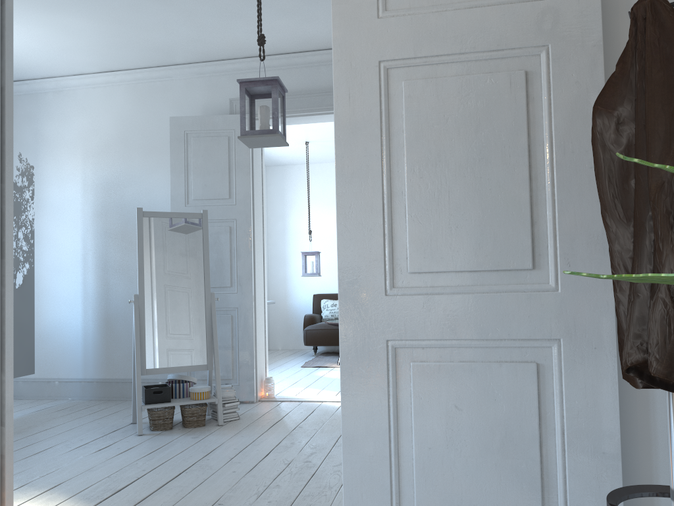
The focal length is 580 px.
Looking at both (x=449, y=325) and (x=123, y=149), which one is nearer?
(x=449, y=325)

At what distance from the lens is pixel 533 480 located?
4.59 ft

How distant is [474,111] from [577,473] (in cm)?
91

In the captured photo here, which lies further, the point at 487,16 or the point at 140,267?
the point at 140,267

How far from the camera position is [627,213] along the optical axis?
43.2 inches

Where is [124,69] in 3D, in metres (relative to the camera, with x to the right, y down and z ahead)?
(-1.82, -1.65, 4.98)

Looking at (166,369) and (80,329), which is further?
(80,329)

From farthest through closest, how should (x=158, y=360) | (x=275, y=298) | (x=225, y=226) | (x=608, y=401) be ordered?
1. (x=275, y=298)
2. (x=225, y=226)
3. (x=158, y=360)
4. (x=608, y=401)

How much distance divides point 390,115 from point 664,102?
0.65 metres

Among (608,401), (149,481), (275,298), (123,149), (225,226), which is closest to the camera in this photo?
(608,401)

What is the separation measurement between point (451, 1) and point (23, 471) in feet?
9.88

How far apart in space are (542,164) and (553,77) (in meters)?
0.21

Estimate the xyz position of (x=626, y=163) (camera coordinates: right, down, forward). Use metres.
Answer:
(0.55, -0.19, 1.10)

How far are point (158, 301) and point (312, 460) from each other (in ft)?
5.33

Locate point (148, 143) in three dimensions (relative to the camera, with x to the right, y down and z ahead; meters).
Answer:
(-1.63, -1.04, 5.04)

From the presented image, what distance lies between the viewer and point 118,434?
3.76m

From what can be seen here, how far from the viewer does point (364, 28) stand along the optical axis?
1.52 metres

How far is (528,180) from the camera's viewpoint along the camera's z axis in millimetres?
1429

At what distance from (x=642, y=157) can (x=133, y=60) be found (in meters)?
4.59

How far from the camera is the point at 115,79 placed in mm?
5040

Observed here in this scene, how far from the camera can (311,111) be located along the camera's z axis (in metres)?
4.72

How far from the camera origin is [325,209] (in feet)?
28.9

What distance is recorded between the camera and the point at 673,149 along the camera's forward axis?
1.01 m
